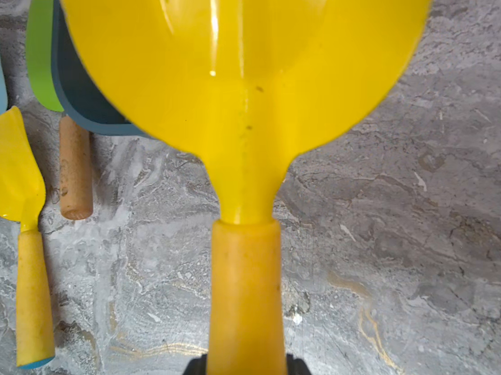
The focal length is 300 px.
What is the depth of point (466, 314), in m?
0.185
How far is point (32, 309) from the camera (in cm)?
24.1
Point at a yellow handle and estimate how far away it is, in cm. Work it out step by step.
Position in the image: (246, 368)
Edge pixels: (209, 347), (284, 348)
Apparent span = √((284 - 209)² + (348 - 347)²) = 75 px
True span ≈ 1.8 cm
Depth = focal length · true span / apparent span = 300 · 1.8 / 75 = 7.2 cm
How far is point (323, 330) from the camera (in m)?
0.206
